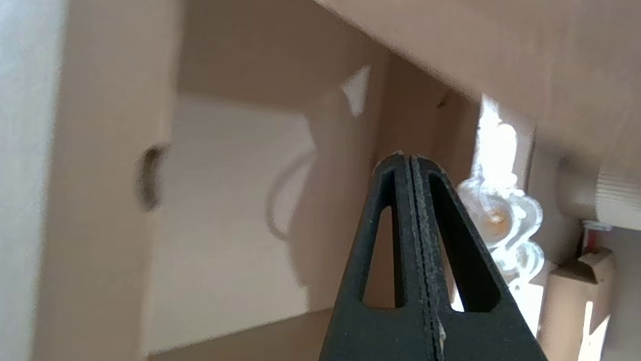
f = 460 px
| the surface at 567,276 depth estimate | 35 inches |
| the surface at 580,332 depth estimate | 34 inches |
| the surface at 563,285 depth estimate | 35 inches |
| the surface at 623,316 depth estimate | 38 inches |
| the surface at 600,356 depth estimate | 39 inches |
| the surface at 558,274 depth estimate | 35 inches |
